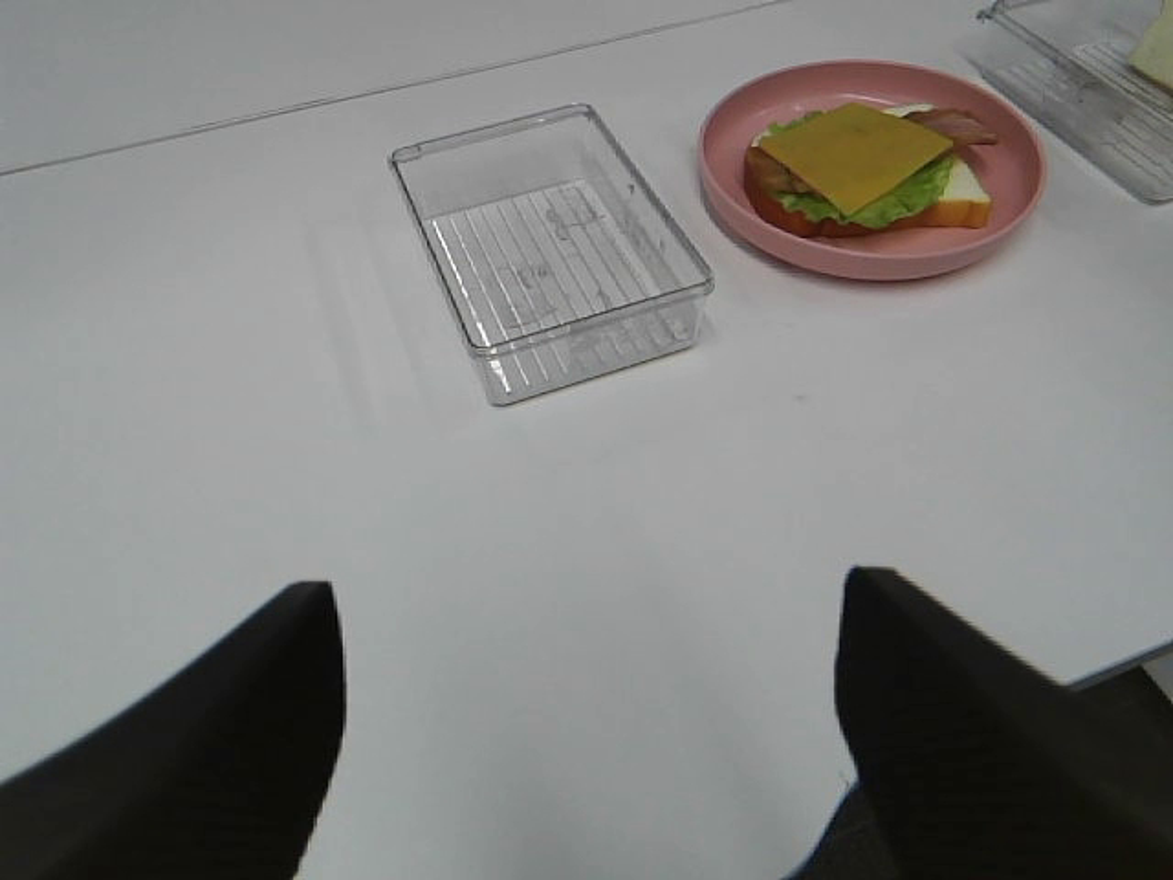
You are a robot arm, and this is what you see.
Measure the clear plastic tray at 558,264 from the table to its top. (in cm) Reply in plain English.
It stands 4.7 cm high.

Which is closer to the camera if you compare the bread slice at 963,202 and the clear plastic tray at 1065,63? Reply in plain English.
The bread slice is nearer the lens.

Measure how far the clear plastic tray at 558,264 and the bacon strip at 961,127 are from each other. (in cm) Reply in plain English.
Estimated: 26.6 cm.

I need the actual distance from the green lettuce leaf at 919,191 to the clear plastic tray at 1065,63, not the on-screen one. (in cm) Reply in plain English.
Best guess: 18.9 cm.

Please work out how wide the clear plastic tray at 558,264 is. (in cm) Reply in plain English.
Around 13.6 cm across.

